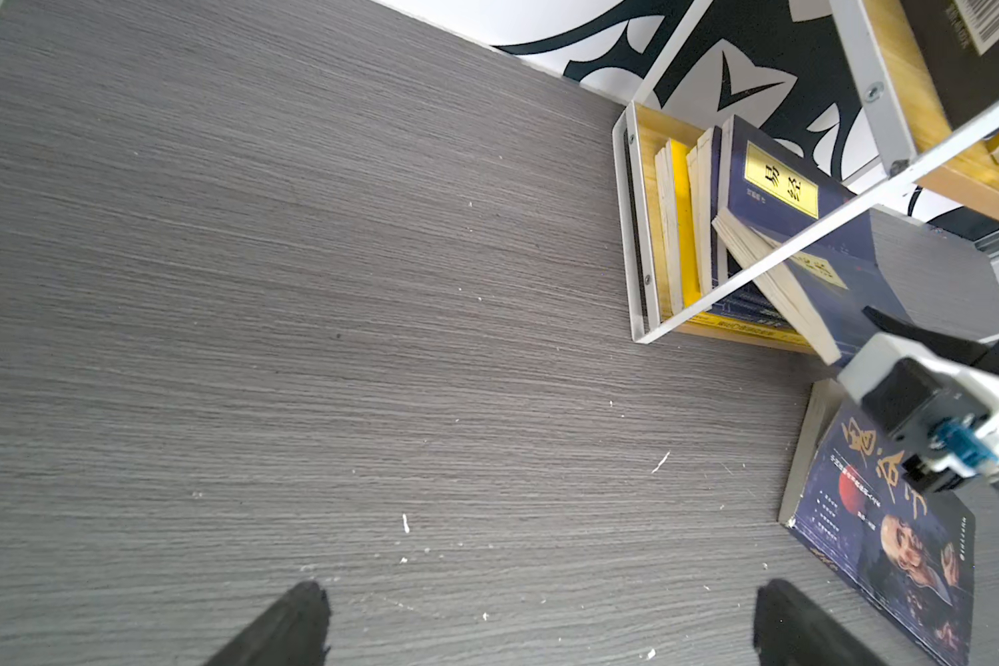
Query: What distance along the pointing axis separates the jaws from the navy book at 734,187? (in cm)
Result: 28 centimeters
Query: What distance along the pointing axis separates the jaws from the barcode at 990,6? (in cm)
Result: 17 centimeters
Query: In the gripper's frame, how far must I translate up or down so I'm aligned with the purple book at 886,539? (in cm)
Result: down: 22 centimeters
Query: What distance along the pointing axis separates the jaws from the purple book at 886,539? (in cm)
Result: 21 centimeters
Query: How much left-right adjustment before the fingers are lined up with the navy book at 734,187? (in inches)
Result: right: 6 inches
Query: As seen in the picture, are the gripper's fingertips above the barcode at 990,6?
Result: no
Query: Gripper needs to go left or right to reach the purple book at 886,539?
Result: right
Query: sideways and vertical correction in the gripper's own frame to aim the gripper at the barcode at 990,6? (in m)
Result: right: 0.20 meters and up: 0.13 meters
